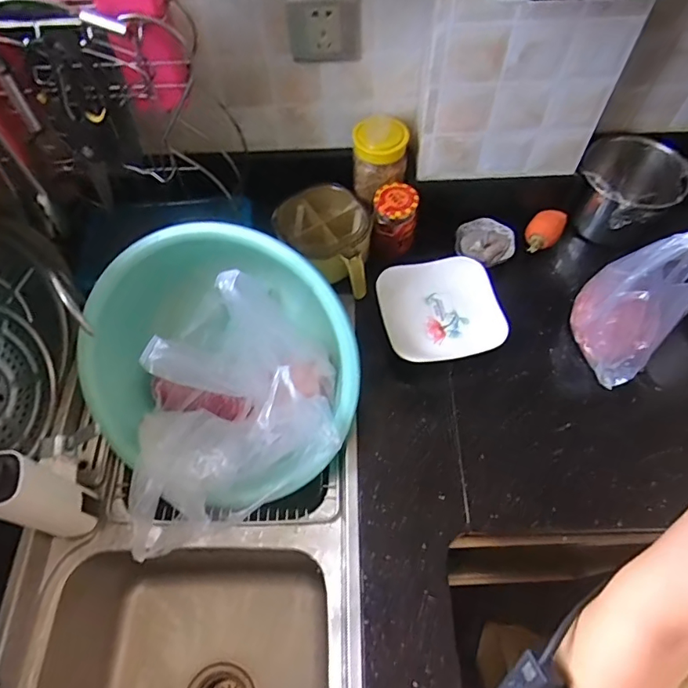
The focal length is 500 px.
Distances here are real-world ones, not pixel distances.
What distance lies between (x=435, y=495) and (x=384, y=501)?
66 mm

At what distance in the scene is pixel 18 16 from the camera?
0.500 metres

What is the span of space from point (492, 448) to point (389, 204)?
1.234ft

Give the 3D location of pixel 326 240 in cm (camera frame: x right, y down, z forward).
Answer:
(-2.7, -15.9, 77.7)

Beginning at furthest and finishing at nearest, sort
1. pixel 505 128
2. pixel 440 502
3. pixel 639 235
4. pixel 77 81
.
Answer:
pixel 639 235 → pixel 505 128 → pixel 440 502 → pixel 77 81

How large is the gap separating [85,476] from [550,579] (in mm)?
1072

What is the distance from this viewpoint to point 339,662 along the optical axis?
58.6 centimetres

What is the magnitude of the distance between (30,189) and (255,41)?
13.55 inches

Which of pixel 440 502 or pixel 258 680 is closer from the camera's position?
pixel 440 502

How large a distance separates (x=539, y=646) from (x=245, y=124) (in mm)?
1300

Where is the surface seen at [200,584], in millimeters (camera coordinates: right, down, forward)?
(-229, 383, 798)

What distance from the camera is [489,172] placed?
793 millimetres

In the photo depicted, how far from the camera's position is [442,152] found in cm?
76.3

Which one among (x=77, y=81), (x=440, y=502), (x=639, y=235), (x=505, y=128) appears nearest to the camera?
(x=77, y=81)

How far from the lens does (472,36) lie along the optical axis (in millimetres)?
575

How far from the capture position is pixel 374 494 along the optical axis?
2.128 ft

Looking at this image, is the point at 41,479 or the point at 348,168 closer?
the point at 41,479

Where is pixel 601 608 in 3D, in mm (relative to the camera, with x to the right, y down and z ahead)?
(197, 202, 384)

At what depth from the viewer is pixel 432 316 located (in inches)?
29.92

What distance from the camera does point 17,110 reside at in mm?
537

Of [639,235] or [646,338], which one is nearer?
[646,338]

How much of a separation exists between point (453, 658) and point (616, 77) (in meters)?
0.721

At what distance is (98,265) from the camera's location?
0.797 m
